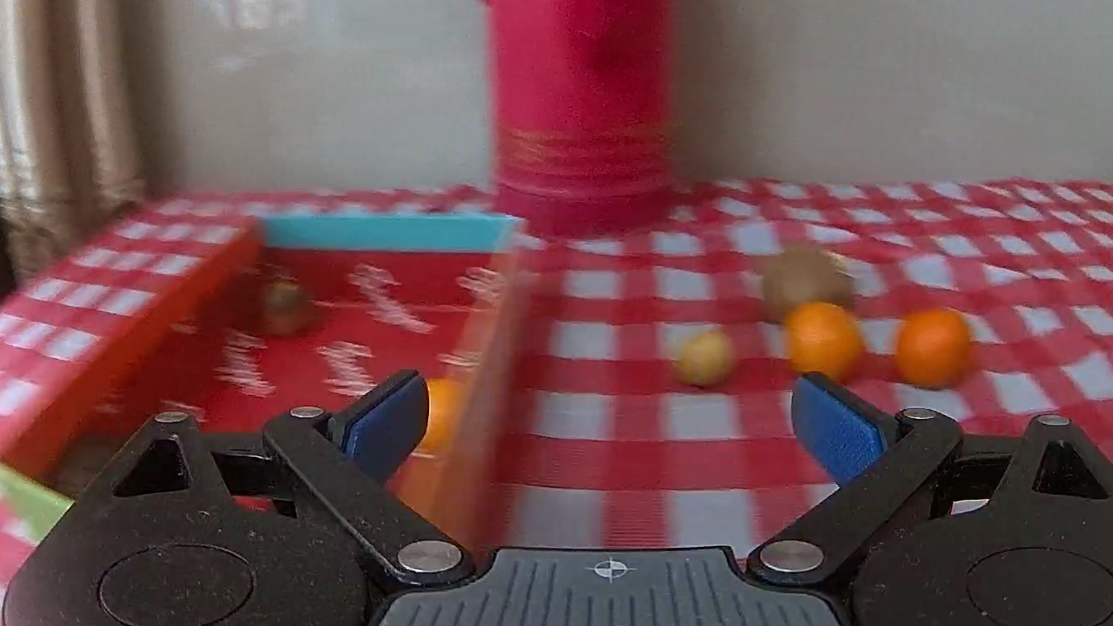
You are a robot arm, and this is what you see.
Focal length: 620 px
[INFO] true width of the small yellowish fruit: 3 cm
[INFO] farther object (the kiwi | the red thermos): the red thermos
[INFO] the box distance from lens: 32 cm
